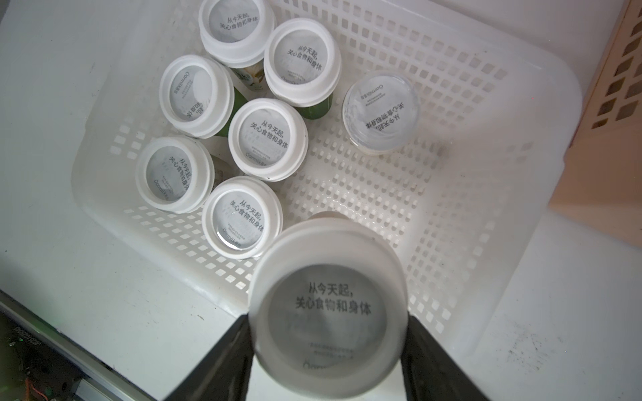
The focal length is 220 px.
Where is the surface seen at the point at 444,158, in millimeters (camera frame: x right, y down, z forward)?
(141, -43, 259)

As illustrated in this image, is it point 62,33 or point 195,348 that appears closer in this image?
point 195,348

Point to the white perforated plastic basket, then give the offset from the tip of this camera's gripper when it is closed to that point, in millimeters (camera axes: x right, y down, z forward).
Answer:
[468, 114], offset (144, -129, 128)

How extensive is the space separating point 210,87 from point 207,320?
257 millimetres

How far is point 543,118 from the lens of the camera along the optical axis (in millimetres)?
163

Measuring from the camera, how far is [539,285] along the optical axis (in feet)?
0.808

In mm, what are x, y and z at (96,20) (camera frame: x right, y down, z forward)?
(-330, -243, 328)

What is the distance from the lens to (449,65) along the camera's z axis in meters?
0.195

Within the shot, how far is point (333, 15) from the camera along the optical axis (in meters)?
0.202

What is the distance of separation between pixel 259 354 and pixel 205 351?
0.268 meters

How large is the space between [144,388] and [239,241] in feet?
0.862

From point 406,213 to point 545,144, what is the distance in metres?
0.130

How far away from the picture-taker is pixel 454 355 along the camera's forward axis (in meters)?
0.158

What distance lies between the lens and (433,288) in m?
0.196

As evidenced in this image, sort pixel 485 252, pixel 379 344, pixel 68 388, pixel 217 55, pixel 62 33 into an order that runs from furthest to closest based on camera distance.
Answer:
pixel 62 33, pixel 68 388, pixel 217 55, pixel 485 252, pixel 379 344

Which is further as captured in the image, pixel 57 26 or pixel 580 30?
pixel 57 26

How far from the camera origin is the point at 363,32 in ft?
0.692

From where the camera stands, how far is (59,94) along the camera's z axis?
0.329 metres
